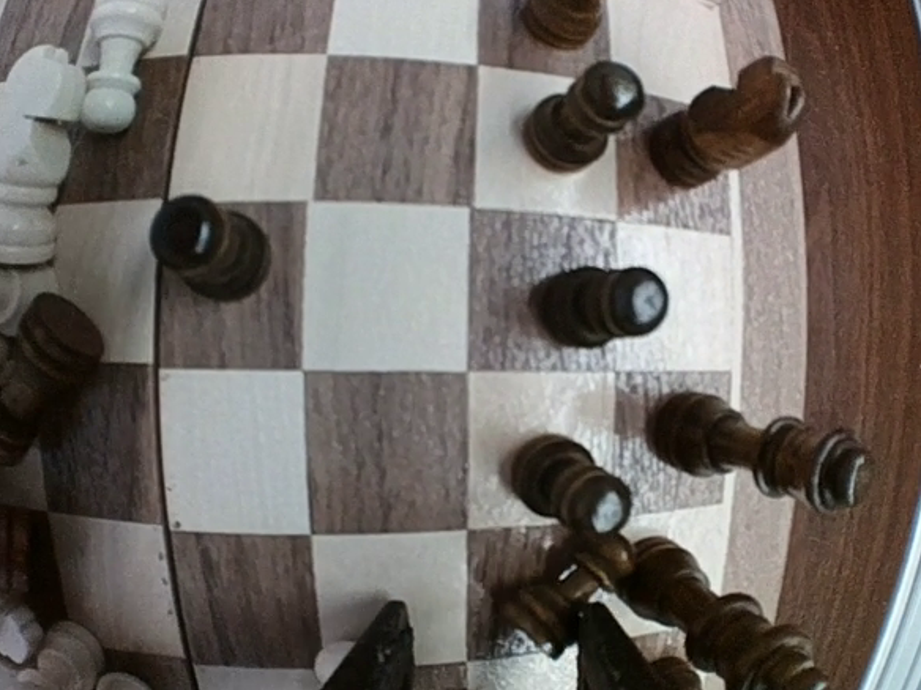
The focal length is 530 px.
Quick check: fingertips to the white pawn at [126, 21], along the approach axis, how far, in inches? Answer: 0.9 in
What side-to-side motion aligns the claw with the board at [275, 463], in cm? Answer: left: 4.0 cm
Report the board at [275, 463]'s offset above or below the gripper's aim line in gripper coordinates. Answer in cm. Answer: up: 3.1 cm
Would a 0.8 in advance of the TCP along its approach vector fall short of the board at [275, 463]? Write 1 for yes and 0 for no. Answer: 0
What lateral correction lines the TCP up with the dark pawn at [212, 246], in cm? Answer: left: 3.8 cm
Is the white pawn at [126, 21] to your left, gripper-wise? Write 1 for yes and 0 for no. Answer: 1
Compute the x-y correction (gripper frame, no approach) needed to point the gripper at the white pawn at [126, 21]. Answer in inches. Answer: left: 2.6 in, then up: 4.5 in
